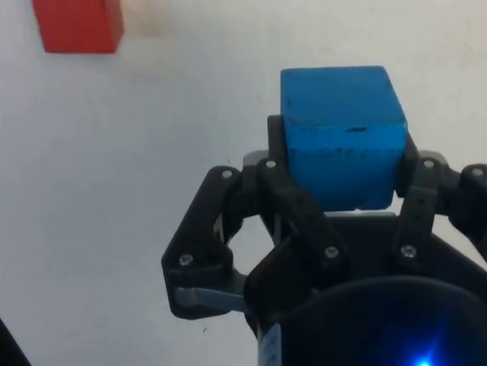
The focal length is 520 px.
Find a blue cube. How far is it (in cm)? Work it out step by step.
Position in the image: (352, 179)
Endpoints: (287, 140), (406, 136)
Apparent size = √((406 - 287)² + (140 - 136)²) = 119 px
Physical size ≈ 4.4 cm
Depth = focal length × physical size / apparent size = 520 × 4.4 / 119 = 19.2 cm
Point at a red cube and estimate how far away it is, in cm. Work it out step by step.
Position in the image: (74, 25)
Endpoints: (39, 26), (123, 26)
Apparent size = 123 - 39 = 84 px
Physical size ≈ 6.2 cm
Depth = focal length × physical size / apparent size = 520 × 6.2 / 84 = 38.4 cm
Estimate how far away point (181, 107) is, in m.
0.45
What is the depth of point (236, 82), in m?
0.44
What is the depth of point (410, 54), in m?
0.44
